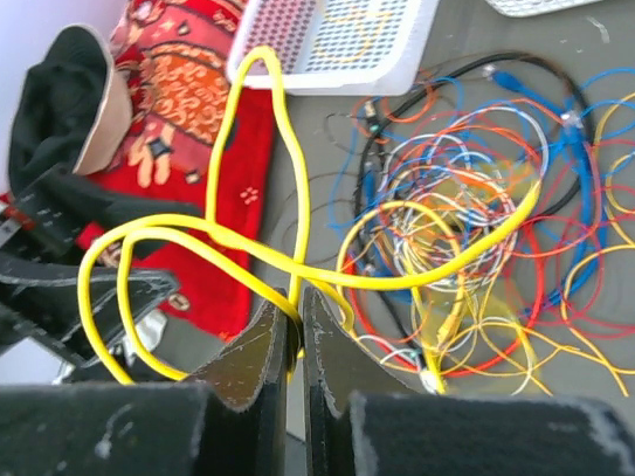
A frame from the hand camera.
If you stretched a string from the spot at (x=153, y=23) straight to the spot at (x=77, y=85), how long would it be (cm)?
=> 13.4 cm
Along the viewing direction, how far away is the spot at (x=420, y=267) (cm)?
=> 49.1 cm
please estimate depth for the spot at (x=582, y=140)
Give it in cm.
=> 41.9 cm
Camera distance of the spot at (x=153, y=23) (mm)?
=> 620 mm
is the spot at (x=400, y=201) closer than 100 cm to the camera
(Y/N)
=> Y
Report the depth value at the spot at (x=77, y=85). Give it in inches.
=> 24.2 in
